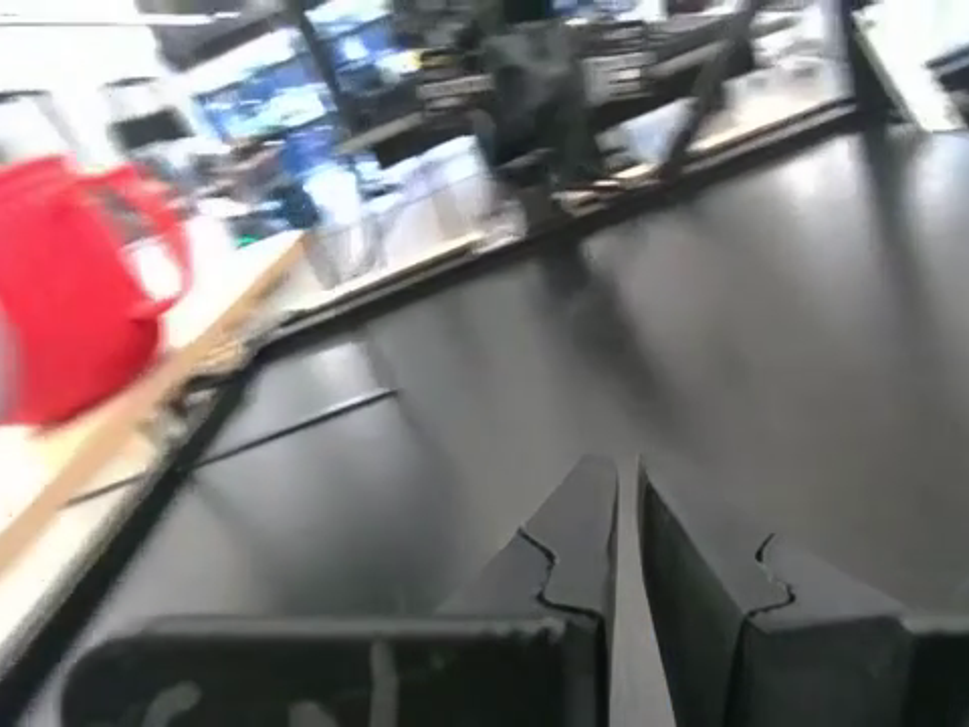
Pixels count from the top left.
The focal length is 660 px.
- side offset the red mug at pixel (37, 283) (centimetres; use signs: + is right): -21
- axial distance tip to the red mug at pixel (37, 283) (centimetres): 14
